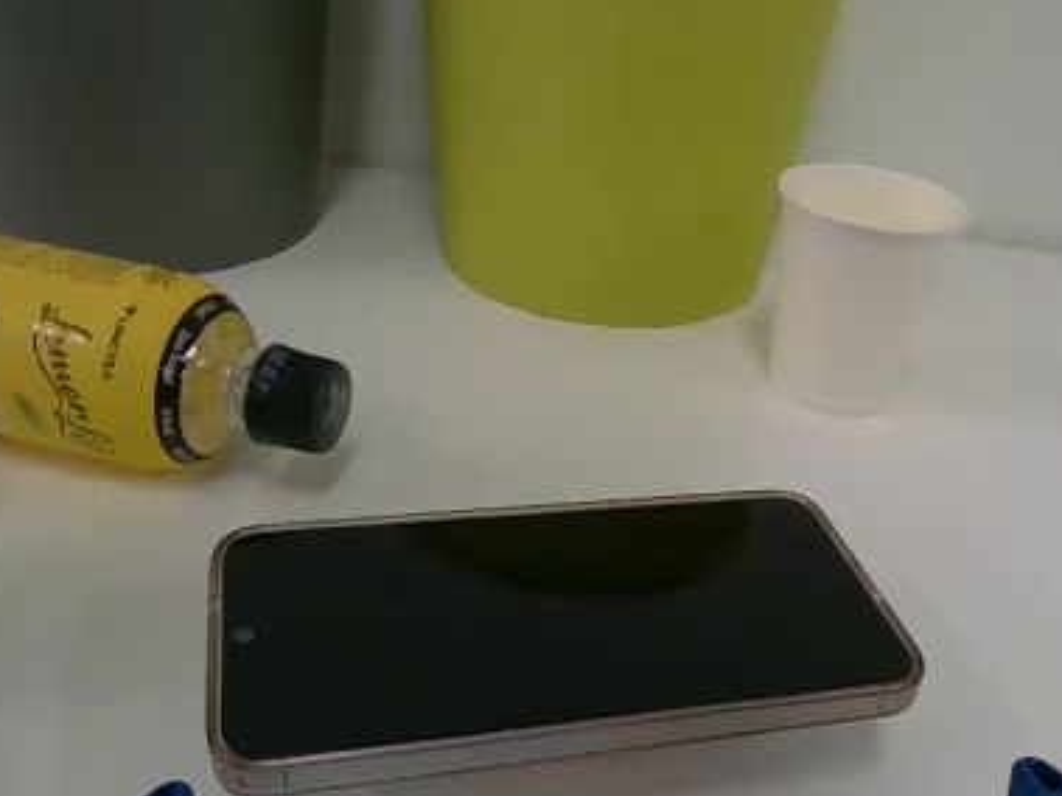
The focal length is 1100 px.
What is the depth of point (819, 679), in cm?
25.3
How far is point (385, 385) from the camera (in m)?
0.420
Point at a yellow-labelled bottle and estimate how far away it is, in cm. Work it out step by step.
Location: (105, 382)
Edges: (112, 469), (153, 268)
Apparent span = √((153 - 112)² + (469 - 268)²) = 205 px
True span ≈ 6.4 cm
Depth = focal length × true span / apparent span = 1100 × 6.4 / 205 = 34.3 cm
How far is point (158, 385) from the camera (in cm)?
32.1
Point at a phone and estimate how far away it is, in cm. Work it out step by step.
Location: (561, 629)
Edges: (208, 668), (877, 594)
Apparent span = √((877 - 208)² + (668 - 594)²) = 673 px
True span ≈ 16.1 cm
Depth = focal length × true span / apparent span = 1100 × 16.1 / 673 = 26.3 cm
